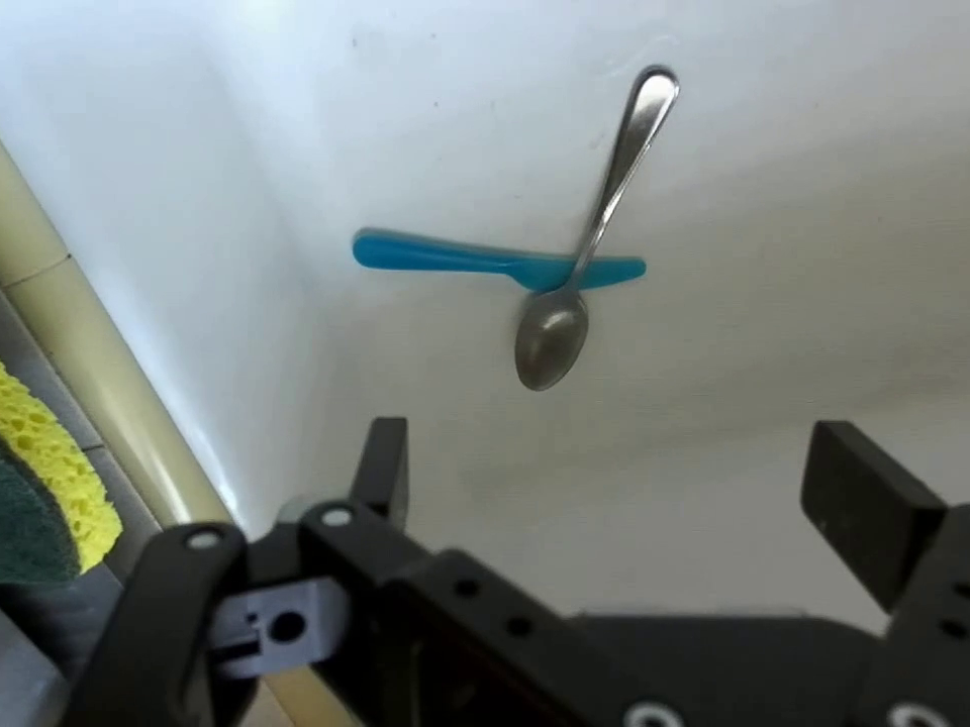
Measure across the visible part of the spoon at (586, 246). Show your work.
Actual size ≈ 20.2 cm
Opposite edges: (528, 388), (662, 67)
Size in pixels = √((662 - 528)² + (388 - 67)²) = 348 px
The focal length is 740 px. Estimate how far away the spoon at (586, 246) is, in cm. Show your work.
Distance = focal length × actual size / size in pixels = 740 × 20.2 / 348 = 43.0 cm
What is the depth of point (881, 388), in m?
0.47
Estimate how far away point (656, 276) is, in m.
0.45
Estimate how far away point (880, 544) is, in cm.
13.1
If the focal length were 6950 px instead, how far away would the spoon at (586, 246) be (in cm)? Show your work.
Distance = focal length × actual size / size in pixels = 6950 × 20.2 / 348 = 403.4 cm
